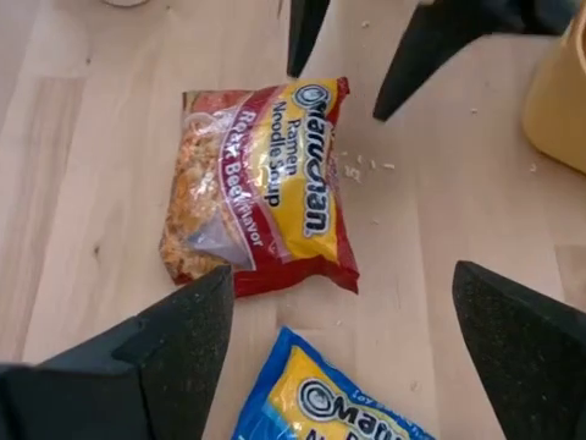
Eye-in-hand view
Find the distance between the spot at 507,114 and the spot at 570,293. Measure in mm. Number only. 140
Checking: how far is the blue-and-yellow packet @ 325,397 from my camera right now? Measure in mm. Number only. 198
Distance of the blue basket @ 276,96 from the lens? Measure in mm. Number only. no blue basket in view
What's the range from the camera to the spot at 49,192? Measure in mm. Number only. 259
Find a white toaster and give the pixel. can't see any white toaster
